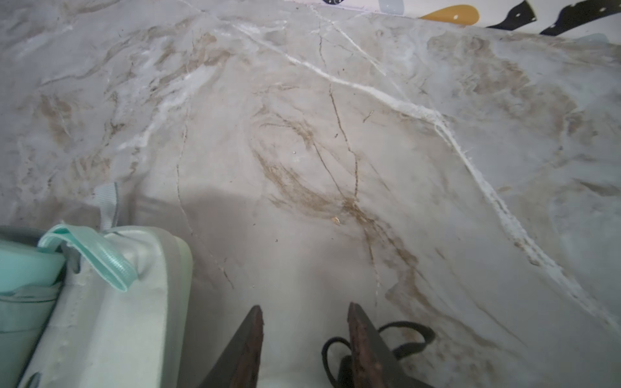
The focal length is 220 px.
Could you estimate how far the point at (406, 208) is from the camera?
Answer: 14.8 centimetres.
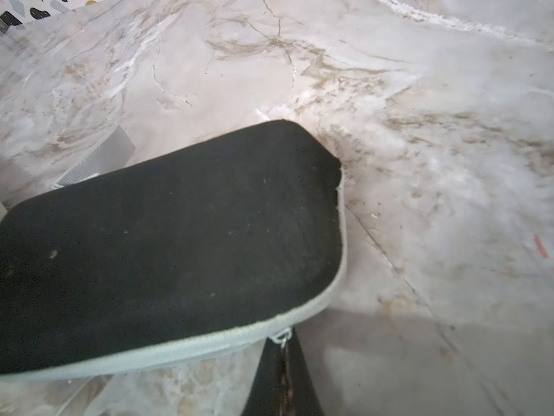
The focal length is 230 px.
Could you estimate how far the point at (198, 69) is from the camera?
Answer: 22.1 centimetres.
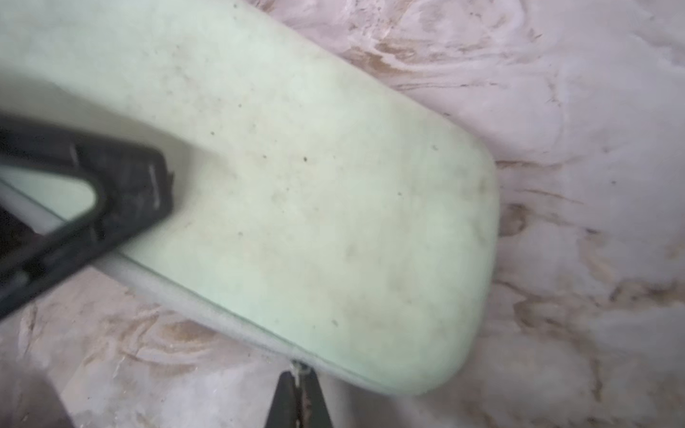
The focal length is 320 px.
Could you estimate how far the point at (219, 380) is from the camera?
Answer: 12.5 centimetres.
